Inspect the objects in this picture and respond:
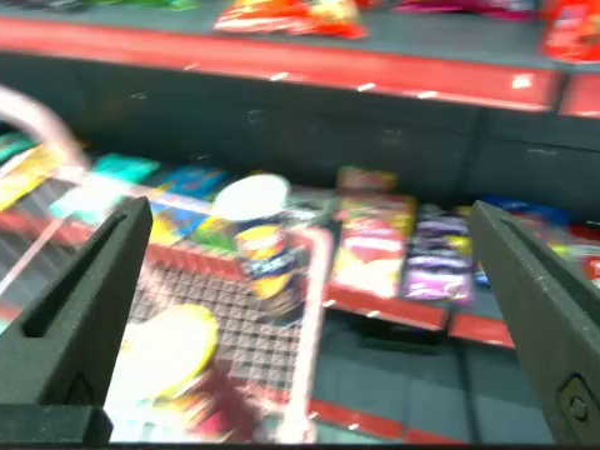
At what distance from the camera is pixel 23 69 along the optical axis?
0.962 meters

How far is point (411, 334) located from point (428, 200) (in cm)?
38.0

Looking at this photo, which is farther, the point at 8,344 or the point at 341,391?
the point at 341,391

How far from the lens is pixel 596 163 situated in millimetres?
790

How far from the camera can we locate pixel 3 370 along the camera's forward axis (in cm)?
6.8

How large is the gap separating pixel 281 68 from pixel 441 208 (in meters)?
0.526

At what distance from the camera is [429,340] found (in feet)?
3.545

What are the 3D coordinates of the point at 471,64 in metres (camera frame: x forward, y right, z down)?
(0.431, 0.178, -0.166)

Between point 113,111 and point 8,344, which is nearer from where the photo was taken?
point 8,344

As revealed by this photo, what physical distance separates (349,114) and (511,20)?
13.69 inches

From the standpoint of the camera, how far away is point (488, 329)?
702mm

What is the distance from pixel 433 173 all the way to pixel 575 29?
0.466 meters

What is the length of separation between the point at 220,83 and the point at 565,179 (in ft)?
2.372

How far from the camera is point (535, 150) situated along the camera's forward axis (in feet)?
2.623

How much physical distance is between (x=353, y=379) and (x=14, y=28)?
0.987 m

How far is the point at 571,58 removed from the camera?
17.11 inches

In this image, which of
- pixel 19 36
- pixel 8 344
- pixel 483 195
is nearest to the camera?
pixel 8 344

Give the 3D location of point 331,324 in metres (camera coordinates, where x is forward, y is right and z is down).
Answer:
(1.124, 0.087, 0.276)

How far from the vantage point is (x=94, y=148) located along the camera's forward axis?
1.073 meters

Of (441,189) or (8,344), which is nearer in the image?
(8,344)

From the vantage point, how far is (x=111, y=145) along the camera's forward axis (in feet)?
3.469

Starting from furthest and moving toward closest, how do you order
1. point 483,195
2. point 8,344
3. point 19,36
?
point 483,195 > point 19,36 > point 8,344

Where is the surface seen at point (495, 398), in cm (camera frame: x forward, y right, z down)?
(101.7, 48.4, 43.0)
